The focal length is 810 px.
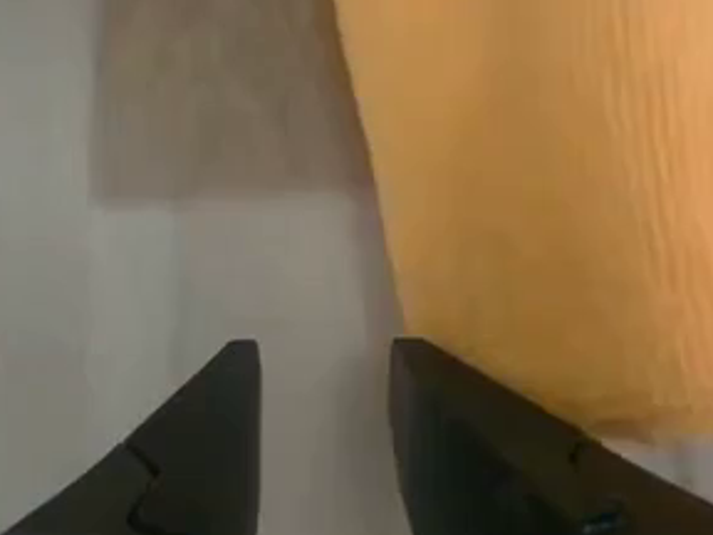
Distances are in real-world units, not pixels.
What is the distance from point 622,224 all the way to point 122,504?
0.069 m

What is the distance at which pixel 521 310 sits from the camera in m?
0.108

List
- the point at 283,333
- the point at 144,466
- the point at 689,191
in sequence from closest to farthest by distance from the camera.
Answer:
the point at 144,466, the point at 689,191, the point at 283,333

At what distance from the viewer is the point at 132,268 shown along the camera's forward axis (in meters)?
0.124

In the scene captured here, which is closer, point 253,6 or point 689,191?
point 689,191

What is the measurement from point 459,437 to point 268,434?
0.047 meters

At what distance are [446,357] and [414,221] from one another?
0.077ft

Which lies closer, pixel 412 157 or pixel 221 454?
pixel 221 454

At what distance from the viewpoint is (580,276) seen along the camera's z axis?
0.104 meters

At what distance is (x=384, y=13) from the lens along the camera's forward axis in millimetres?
117

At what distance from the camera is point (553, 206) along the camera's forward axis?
106mm

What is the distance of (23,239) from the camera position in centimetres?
12.5

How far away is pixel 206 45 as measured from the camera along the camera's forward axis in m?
0.130

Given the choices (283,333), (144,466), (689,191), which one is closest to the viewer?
(144,466)

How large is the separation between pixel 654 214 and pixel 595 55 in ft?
0.068

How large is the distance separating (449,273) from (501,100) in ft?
0.080

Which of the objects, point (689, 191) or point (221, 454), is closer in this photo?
point (221, 454)

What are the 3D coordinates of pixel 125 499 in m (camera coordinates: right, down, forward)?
(-0.018, 0.018, 0.062)

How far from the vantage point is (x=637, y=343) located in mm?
102

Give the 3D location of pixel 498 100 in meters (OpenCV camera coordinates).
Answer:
(0.019, -0.022, 0.109)

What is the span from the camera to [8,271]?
0.407ft

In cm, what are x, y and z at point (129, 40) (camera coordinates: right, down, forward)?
(-3.8, -3.8, 13.0)
